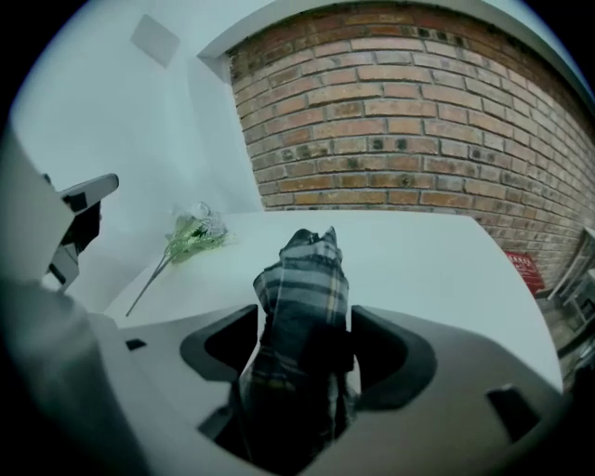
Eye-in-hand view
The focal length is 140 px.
Operator: Between the point at (418, 259) and the point at (181, 228), which is nearer the lens?
Robot: The point at (418, 259) is nearer.
Operator: Which has the lower depth value, the point at (268, 152) or the umbrella at (302, 288)?
Robot: The umbrella at (302, 288) is the nearer one.
Operator: Give me the depth of the point at (231, 113).
Robot: I'd say 43.9 cm.
Operator: Distance, the umbrella at (302, 288) to the point at (268, 152)?
Robot: Somewhere around 59.2 cm.
